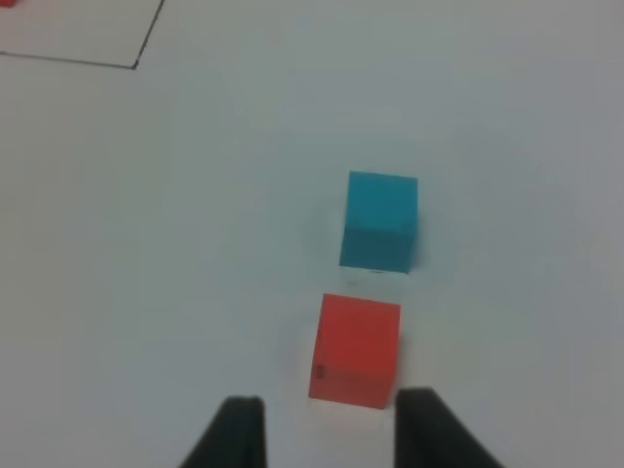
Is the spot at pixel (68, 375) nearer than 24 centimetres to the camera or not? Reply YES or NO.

NO.

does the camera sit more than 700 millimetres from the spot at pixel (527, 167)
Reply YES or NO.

NO.

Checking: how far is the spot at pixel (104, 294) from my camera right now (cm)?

Approx. 40.6 centimetres.

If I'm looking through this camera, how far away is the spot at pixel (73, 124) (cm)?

Approx. 49.2 centimetres.

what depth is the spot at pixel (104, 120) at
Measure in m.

Approx. 0.497 metres.

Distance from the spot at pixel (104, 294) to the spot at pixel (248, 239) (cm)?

Approx. 8.8 centimetres.

